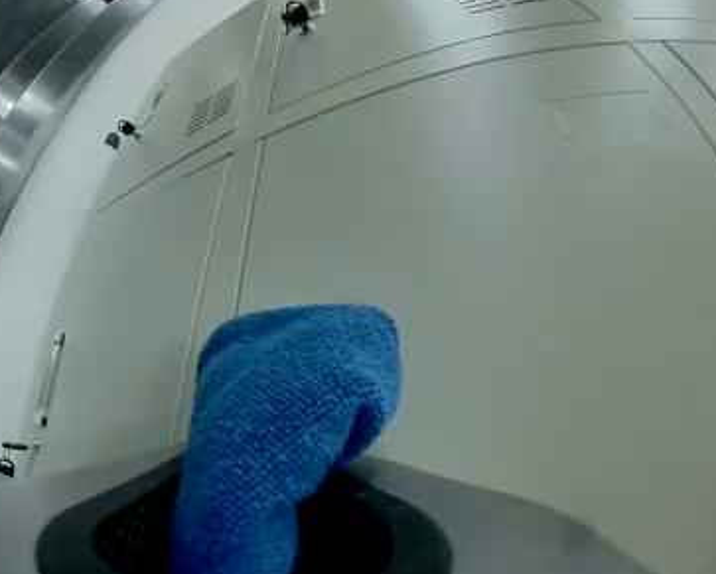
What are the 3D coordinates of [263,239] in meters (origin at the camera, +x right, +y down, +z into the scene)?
(-0.054, -0.028, 0.168)

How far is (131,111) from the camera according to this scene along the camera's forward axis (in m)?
0.412

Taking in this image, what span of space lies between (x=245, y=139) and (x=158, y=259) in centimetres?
12.3

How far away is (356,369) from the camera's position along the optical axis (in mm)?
73

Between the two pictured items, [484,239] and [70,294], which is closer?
[484,239]

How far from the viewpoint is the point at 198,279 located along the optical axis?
0.173 m

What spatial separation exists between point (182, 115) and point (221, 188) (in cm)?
20.4

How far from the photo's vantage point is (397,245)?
0.460 feet

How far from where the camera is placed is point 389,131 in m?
0.169

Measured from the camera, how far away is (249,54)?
297mm

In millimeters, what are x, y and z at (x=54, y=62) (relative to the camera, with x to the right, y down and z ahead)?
(-452, -394, 251)

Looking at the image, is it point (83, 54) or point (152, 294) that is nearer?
point (152, 294)

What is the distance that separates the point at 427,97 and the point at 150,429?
0.262m

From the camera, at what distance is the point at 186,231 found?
198mm

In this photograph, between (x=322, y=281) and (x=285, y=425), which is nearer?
(x=285, y=425)

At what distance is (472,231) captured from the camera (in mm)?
132

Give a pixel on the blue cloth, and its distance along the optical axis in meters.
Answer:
[285,389], 0.066 meters

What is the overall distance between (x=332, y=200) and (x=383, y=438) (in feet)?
0.393
